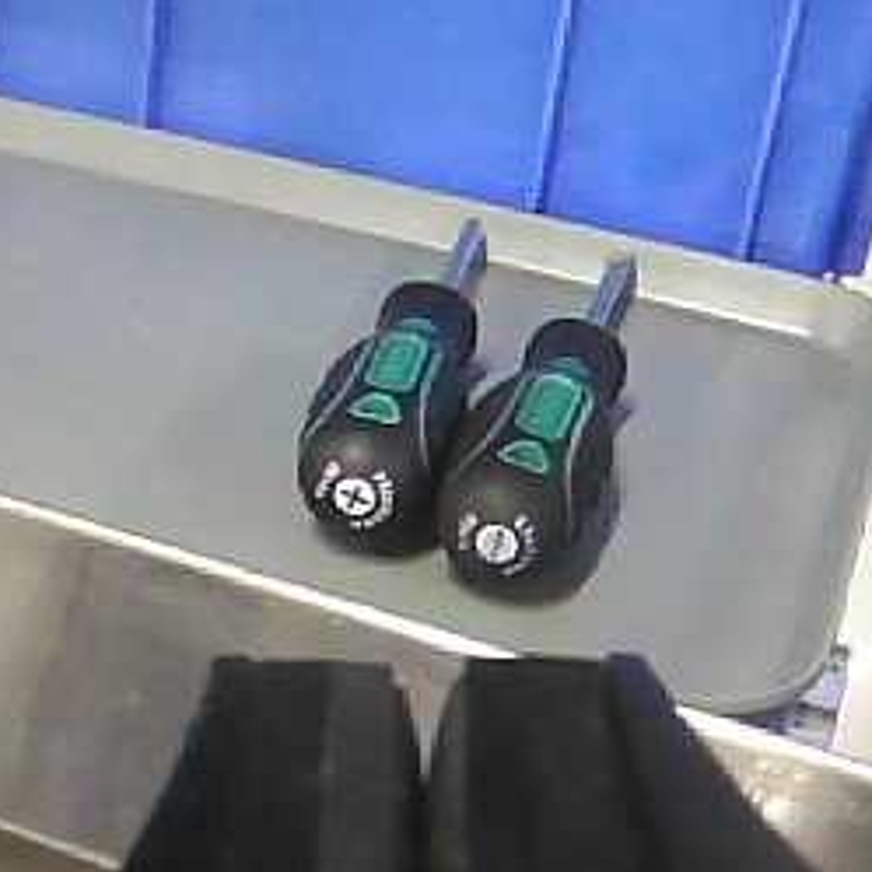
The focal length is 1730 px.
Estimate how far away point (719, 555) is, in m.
0.37
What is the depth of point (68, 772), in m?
0.32
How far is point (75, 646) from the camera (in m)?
0.31
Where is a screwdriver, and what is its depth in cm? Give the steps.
Pixel: (386, 400)
Opposite edges: (338, 364), (463, 397)
Size in the image = sqrt((463 - 338)^2 + (397 - 364)^2) = 129 px
Real size: about 2.8 cm
Depth = focal length * real size / size in the image = 1730 * 2.8 / 129 = 37.6 cm
